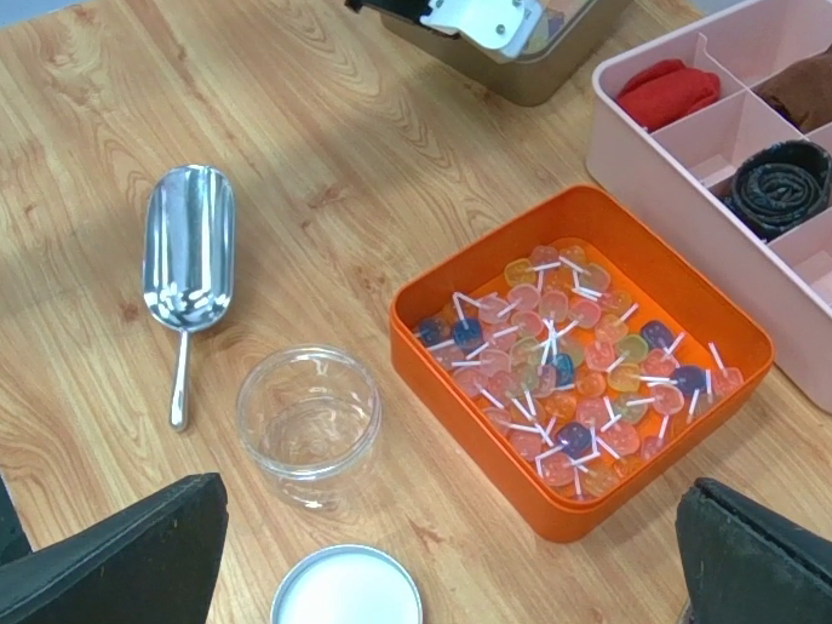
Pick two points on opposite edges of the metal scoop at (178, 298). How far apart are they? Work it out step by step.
Physical size ≈ 5.4 cm
Edges: (144, 298), (230, 298)
Apparent size = 230 - 144 = 86 px
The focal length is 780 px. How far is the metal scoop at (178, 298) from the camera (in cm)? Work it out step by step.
Distance = focal length × physical size / apparent size = 780 × 5.4 / 86 = 49.0 cm
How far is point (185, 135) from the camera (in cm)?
62.9
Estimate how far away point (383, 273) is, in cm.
57.2
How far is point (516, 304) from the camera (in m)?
0.558
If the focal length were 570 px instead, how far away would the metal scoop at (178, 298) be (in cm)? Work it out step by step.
Distance = focal length × physical size / apparent size = 570 × 5.4 / 86 = 35.8 cm
